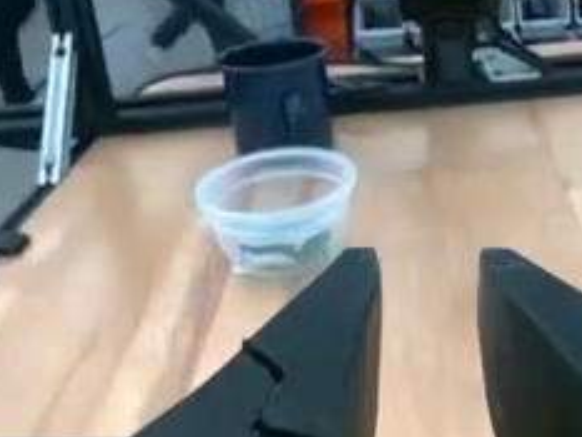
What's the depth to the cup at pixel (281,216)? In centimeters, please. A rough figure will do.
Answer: 49 cm
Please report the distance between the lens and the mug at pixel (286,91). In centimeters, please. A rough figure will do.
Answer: 66 cm
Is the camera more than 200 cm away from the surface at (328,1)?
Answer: Yes
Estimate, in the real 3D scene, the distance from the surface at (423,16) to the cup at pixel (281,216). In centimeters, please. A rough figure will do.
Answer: 34 cm
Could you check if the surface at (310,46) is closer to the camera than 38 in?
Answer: Yes
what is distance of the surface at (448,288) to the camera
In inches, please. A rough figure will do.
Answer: 19 in
